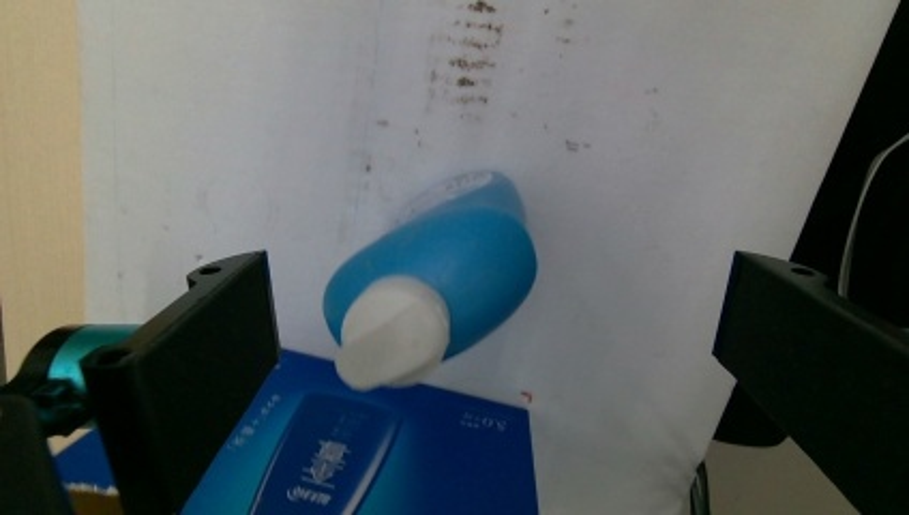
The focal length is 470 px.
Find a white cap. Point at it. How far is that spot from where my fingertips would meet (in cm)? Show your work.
Where the fingertips would meet: pixel (496, 284), depth ≈ 11.2 cm
White cap: pixel (395, 325), depth ≈ 13.5 cm
Forward = object depth - fingertip depth = 13.5 - 11.2 = 2.3 cm
Right of the fingertips ≈ -2.7 cm
Down from the fingertips ≈ 1.3 cm
Straight-line distance = √(forward² + right² + down²) = √(2.3² + (-2.7)² + 1.3²) = 3.8 cm
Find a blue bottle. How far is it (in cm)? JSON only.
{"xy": [434, 284], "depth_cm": 15.5}
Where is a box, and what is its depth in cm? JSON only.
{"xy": [333, 449], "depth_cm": 26.8}
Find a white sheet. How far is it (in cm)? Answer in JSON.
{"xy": [286, 112], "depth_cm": 31.3}
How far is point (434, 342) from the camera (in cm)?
14.0
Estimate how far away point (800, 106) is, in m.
0.285
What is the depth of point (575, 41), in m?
0.286
